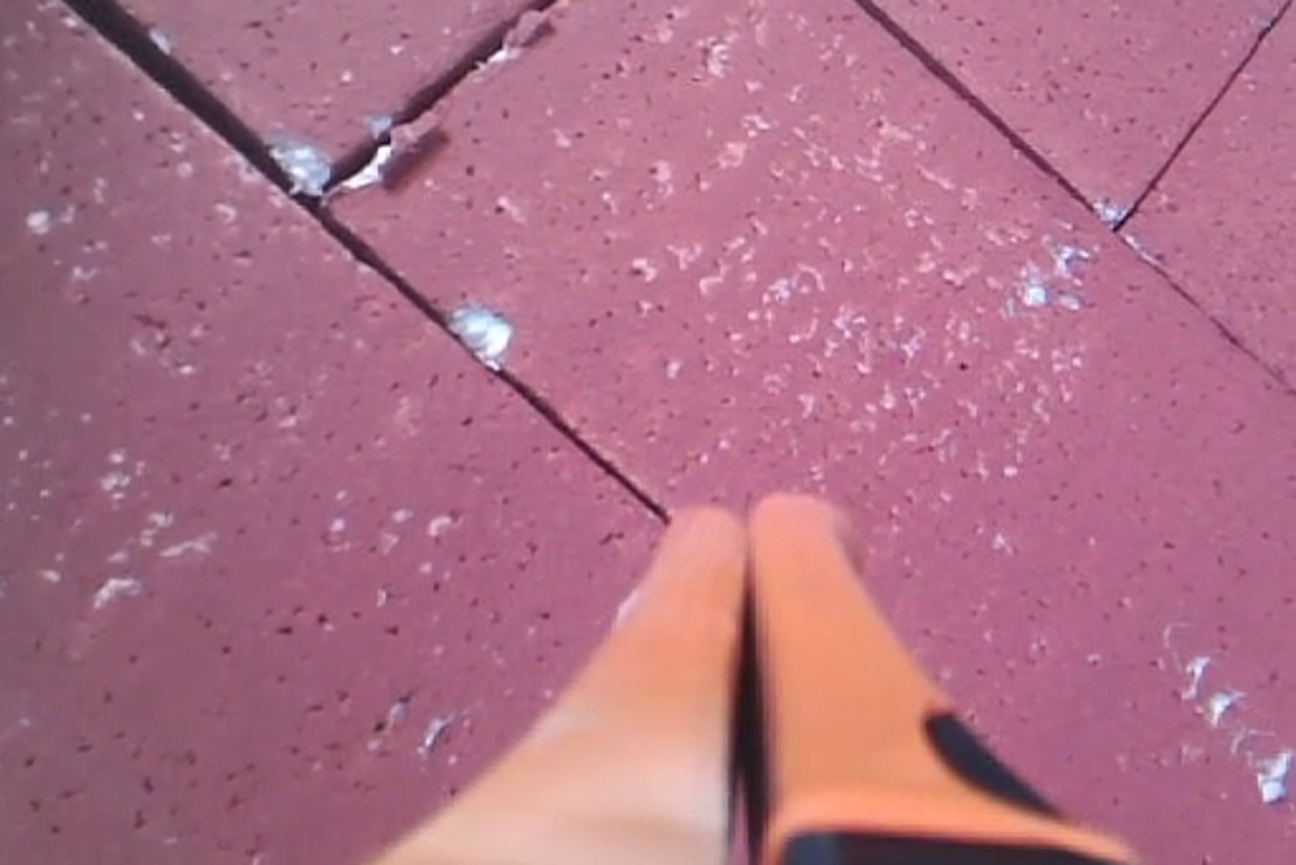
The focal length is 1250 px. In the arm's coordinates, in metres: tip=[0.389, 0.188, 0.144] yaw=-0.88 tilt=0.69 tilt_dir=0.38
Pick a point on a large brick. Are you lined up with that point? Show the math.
Large brick: pixel (767, 262)
Where the gripper would land, going straight down: (589, 619)
Error right in the picture ≈ 0.034 m
Error up in the picture ≈ 0.073 m
Picture right, in the arm's axes = (cos(yaw), sin(yaw)) = (cos(-0.88), sin(-0.88)) = (0.637, -0.771)
Picture up, in the arm's axes = (-sin(yaw), cos(yaw)) = (0.771, 0.637)
Move = error right * picture right + error up * picture up = 0.034 * (0.637, -0.771) + 0.073 * (0.771, 0.637) = (0.078, 0.020) m
Target = tip + move = (0.389, 0.188) + (0.078, 0.020) = (0.467, 0.208) m
Distance to move = sqrt(0.078^2 + 0.020^2) = 0.081 m
Lined up (within 0.02 m)? 0.081 >= 0.02, so no
